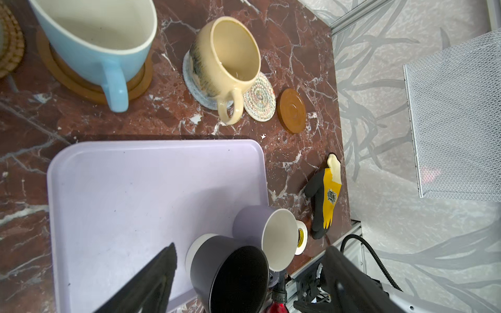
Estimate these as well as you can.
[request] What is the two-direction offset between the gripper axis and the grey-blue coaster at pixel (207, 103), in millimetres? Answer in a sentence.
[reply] The alignment correction needed for the grey-blue coaster at pixel (207, 103) in gripper coordinates is 70 mm to the left and 26 mm up.
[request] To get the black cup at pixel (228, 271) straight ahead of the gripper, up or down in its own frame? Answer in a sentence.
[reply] To aim directly at the black cup at pixel (228, 271), the end effector must shift, in its own frame, down.
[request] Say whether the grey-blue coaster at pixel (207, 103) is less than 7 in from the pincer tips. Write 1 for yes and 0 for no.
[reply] 0
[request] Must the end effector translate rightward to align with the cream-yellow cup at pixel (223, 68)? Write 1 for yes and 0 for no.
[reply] 0
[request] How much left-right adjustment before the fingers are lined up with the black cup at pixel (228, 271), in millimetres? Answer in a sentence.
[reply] Seen from the wrist camera, the black cup at pixel (228, 271) is offset from the fingertips by 32 mm to the left.
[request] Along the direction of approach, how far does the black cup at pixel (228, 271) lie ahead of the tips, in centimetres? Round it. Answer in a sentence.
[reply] The forward offset of the black cup at pixel (228, 271) from the gripper's fingertips along the tool axis is 11 cm.
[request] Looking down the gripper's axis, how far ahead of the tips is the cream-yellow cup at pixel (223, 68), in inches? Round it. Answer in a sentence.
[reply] The approach-axis offset between the TCP and the cream-yellow cup at pixel (223, 68) is 8 in.
